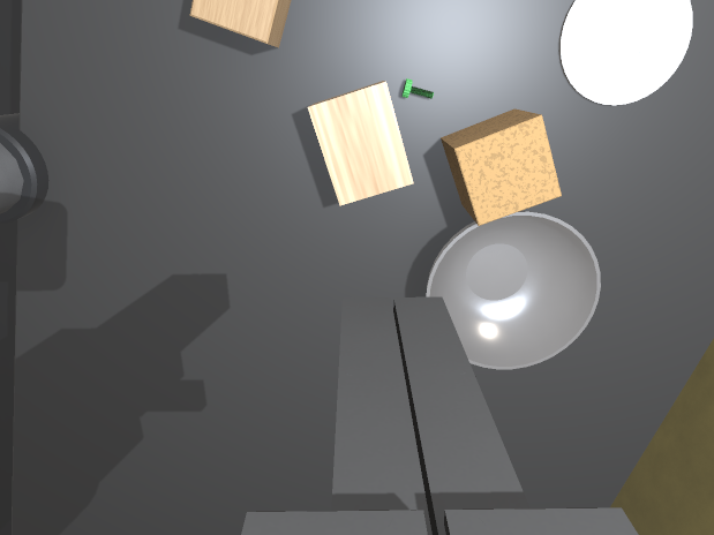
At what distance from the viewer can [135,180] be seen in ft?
1.450

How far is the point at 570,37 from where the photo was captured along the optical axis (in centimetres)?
39.4

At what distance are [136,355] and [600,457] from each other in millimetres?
516

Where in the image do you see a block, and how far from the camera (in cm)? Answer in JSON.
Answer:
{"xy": [361, 143], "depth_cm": 38.0}

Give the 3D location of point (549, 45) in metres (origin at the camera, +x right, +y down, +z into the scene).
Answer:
(0.156, -0.180, 0.400)

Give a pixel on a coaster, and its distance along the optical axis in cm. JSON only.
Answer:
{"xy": [624, 43], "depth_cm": 39.6}

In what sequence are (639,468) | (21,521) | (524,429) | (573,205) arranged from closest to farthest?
(573,205) < (524,429) < (21,521) < (639,468)

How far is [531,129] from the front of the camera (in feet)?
1.173

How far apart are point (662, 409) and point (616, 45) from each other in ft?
1.231

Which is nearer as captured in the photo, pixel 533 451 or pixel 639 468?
pixel 533 451

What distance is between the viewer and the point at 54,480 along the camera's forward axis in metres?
0.570

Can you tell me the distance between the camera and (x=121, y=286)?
48.0 cm

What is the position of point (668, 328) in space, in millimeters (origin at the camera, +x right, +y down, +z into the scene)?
(310, 61, 493)

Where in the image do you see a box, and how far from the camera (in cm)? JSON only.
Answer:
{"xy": [502, 165], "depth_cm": 36.7}

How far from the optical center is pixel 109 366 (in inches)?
20.19

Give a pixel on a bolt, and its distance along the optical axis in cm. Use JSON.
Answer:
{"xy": [415, 90], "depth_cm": 40.5}

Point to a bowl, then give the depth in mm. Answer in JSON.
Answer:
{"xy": [517, 288], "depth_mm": 474}

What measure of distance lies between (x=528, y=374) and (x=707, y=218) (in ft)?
0.719

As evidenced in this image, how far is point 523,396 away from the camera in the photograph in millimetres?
524

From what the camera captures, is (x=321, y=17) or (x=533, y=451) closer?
(x=321, y=17)

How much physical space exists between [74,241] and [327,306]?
245 mm

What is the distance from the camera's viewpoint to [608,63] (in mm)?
401
